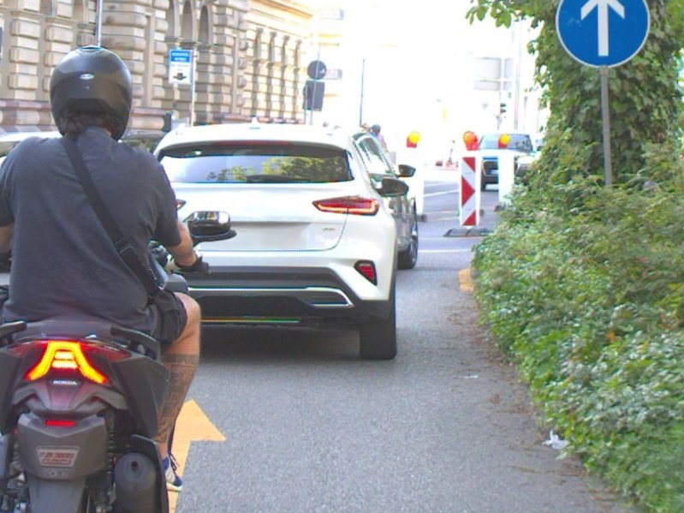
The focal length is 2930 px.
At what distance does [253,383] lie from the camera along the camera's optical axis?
16.8 metres

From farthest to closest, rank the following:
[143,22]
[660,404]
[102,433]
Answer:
[143,22] → [660,404] → [102,433]

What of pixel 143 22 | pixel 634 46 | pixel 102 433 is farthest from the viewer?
pixel 143 22

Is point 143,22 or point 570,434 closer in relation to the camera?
point 570,434

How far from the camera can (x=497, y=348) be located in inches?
772

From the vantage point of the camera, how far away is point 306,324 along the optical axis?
58.6 feet

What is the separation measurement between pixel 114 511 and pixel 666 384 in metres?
5.16

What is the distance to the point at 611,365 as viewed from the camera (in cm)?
1400

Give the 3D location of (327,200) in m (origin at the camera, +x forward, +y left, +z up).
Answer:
(17.68, 0.09, 0.33)

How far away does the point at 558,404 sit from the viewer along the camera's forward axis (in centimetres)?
1547

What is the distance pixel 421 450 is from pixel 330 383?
3258mm

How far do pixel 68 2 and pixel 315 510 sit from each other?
51.8 metres

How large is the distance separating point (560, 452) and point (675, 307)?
1516 mm

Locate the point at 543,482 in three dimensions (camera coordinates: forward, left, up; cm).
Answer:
(1261, -85, -95)

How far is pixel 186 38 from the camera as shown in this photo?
70509 mm

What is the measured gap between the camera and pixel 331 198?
1769 cm

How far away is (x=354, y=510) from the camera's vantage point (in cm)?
1162

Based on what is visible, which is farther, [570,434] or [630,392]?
[570,434]

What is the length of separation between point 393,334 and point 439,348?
147cm

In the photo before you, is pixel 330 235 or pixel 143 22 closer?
pixel 330 235

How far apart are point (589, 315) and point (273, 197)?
2.61 metres

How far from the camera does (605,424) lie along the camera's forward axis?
44.0ft

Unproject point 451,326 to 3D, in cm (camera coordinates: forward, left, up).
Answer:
(2168, -80, -51)
